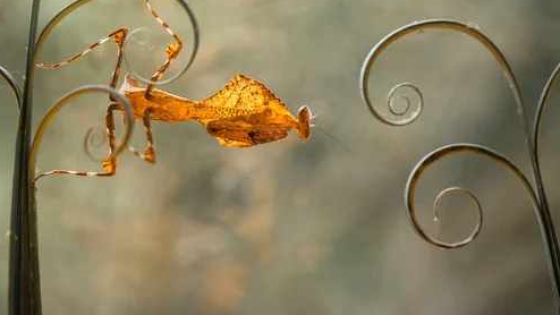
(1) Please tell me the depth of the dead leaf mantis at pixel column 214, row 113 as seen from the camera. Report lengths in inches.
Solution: 6.9 inches
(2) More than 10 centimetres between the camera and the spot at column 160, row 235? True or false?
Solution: true
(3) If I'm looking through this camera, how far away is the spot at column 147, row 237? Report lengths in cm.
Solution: 19.9 centimetres
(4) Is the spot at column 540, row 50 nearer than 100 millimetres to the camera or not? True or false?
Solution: false
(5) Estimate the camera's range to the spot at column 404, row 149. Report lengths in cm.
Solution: 19.5 centimetres
